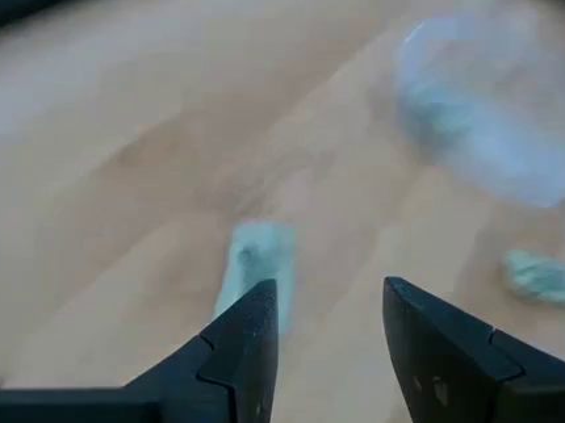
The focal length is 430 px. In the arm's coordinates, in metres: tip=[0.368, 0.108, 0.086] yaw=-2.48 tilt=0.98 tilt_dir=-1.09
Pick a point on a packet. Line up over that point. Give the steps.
Packet: at (256, 255)
Where the gripper would land: (259, 381)
Gap right in the image ≈ -0.005 m
Gap up in the image ≈ 0.059 m
Image right, in the arm's axes = (cos(yaw), sin(yaw)) = (cos(-2.48), sin(-2.48)) = (-0.789, -0.614)
Image up, in the arm's axes = (-sin(yaw), cos(yaw)) = (0.614, -0.789)
Move = gap right × image right + gap up × image up = -0.005 × (-0.789, -0.614) + 0.059 × (0.614, -0.789) = (0.040, -0.043) m
New position = tip + move = (0.368, 0.108) + (0.040, -0.043) = (0.408, 0.065) m
Length of the move = √(0.040² + (-0.043)²) = 0.059 m
Lined up before moving (within 0.02 m)? 0.059 ≥ 0.02, so no
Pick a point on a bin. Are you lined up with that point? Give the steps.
Bin: at (511, 108)
Where the gripper would land: (259, 381)
Gap right in the image ≈ 0.188 m
Gap up in the image ≈ 0.211 m
Image right, in the arm's axes = (cos(yaw), sin(yaw)) = (cos(-2.48), sin(-2.48)) = (-0.789, -0.614)
Image up, in the arm's axes = (-sin(yaw), cos(yaw)) = (0.614, -0.789)
Move = gap right × image right + gap up × image up = 0.188 × (-0.789, -0.614) + 0.211 × (0.614, -0.789) = (-0.019, -0.282) m
New position = tip + move = (0.368, 0.108) + (-0.019, -0.282) = (0.349, -0.174) m
Length of the move = √((-0.019)² + (-0.282)²) = 0.283 m
Lined up (within 0.02 m)? 0.283 ≥ 0.02, so no
